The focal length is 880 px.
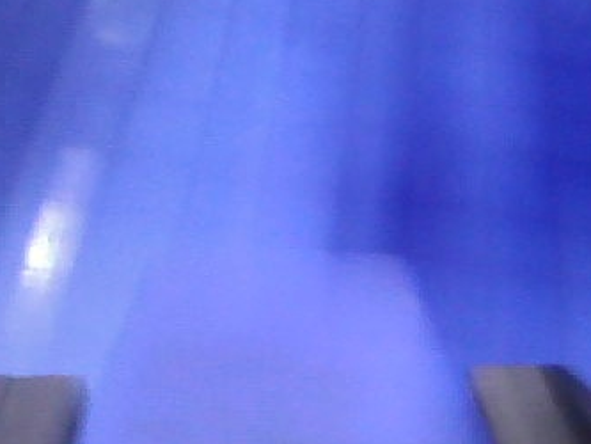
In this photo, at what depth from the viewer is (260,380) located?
98 mm

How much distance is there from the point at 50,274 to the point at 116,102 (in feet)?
0.29

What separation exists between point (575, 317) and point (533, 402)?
264 millimetres

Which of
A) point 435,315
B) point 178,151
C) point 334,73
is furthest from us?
point 334,73

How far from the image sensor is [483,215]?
373 millimetres

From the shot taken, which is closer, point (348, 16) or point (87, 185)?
point (87, 185)

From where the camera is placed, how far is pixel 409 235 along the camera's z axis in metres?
0.36

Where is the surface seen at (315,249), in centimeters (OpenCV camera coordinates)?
(0.8, 1.1, 35.3)

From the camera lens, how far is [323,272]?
346mm

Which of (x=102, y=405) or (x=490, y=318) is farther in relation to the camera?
(x=490, y=318)

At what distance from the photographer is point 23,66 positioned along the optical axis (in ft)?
1.28

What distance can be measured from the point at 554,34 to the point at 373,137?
0.394 ft

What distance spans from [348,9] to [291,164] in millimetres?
103

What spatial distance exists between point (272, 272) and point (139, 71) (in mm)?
120

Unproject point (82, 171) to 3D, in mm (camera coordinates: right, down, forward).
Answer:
(-88, -21, 363)

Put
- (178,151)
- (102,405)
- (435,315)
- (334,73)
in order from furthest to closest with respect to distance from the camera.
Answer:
1. (334,73)
2. (178,151)
3. (435,315)
4. (102,405)

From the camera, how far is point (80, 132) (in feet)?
1.23

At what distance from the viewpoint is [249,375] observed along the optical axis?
0.10 metres

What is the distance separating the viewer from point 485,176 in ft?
1.26

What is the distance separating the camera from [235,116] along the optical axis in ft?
1.27

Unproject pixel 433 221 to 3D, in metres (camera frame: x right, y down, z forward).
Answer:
(0.057, 0.000, 0.368)

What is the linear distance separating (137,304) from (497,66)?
0.693 ft

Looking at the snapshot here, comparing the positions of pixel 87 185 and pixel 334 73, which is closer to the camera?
pixel 87 185
